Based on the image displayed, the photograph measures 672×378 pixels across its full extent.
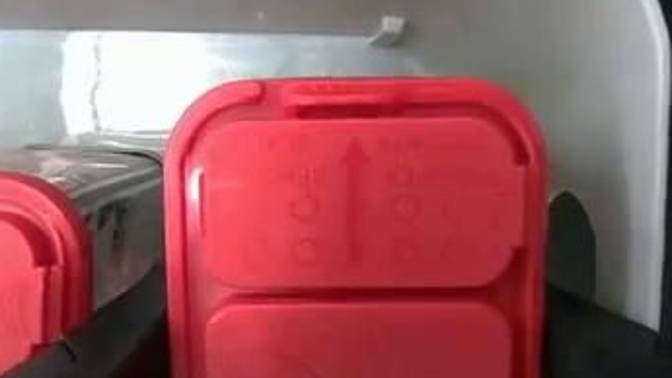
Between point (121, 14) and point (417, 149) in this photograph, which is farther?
point (121, 14)

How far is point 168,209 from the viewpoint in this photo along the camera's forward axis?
76 millimetres

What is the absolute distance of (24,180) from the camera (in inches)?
3.08

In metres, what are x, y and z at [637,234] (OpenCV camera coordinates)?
(0.040, 0.006, 0.088)

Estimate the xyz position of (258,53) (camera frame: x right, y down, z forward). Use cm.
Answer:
(-2.0, -3.3, 15.4)

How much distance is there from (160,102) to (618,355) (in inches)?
4.61

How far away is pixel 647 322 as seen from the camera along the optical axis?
8.6 cm

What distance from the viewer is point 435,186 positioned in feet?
0.250

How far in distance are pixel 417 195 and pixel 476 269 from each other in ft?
0.037

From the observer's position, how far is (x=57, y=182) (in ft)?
0.293

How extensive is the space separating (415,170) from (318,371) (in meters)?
0.027

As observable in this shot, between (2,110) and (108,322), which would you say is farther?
(2,110)

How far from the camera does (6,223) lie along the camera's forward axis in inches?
2.93

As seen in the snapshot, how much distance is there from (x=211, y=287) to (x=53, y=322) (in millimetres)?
21

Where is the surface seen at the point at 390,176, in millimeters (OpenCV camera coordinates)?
(6, -2, 76)

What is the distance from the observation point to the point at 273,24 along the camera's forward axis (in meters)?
0.144

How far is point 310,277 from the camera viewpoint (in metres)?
0.076

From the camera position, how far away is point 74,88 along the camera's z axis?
151mm

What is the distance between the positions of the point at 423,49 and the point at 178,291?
0.312ft

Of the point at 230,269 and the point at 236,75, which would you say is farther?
the point at 236,75

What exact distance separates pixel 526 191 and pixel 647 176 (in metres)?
0.019
